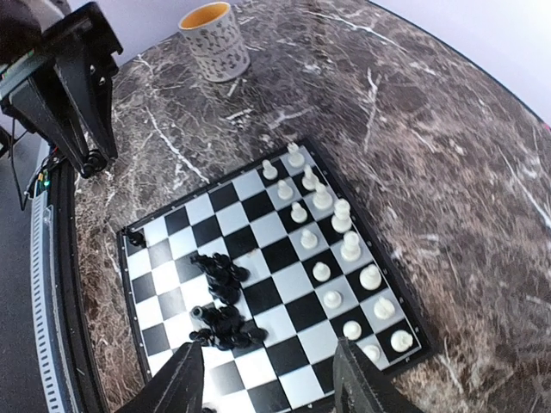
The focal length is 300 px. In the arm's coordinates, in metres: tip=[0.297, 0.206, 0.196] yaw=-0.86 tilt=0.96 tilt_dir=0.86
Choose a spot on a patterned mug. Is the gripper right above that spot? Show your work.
Patterned mug: at (211, 32)
Going straight down, the gripper lands at: (309, 354)
Error right in the picture ~ -0.104 m
Error up in the picture ~ 0.411 m
Picture right, in the arm's axes = (cos(yaw), sin(yaw)) = (cos(-0.86), sin(-0.86)) = (0.652, -0.758)
Picture up, in the arm's axes = (-sin(yaw), cos(yaw)) = (0.758, 0.652)
Move = error right * picture right + error up * picture up = -0.104 * (0.652, -0.758) + 0.411 * (0.758, 0.652) = (0.244, 0.347) m
New position = tip + move = (0.297, 0.206) + (0.244, 0.347) = (0.541, 0.553) m
Distance to move = sqrt(0.244**2 + 0.347**2) = 0.424 m
Lined up (within 0.02 m)? 0.424 >= 0.02, so no
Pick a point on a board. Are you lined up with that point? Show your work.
Board: at (236, 217)
Going straight down, the gripper lands at: (309, 354)
Error right in the picture ~ -0.074 m
Error up in the picture ~ 0.146 m
Picture right, in the arm's axes = (cos(yaw), sin(yaw)) = (cos(-0.86), sin(-0.86)) = (0.652, -0.758)
Picture up, in the arm's axes = (-sin(yaw), cos(yaw)) = (0.758, 0.652)
Move = error right * picture right + error up * picture up = -0.074 * (0.652, -0.758) + 0.146 * (0.758, 0.652) = (0.062, 0.151) m
New position = tip + move = (0.297, 0.206) + (0.062, 0.151) = (0.359, 0.357) m
Distance to move = sqrt(0.062**2 + 0.151**2) = 0.163 m
Lined up (within 0.02 m)? 0.163 >= 0.02, so no
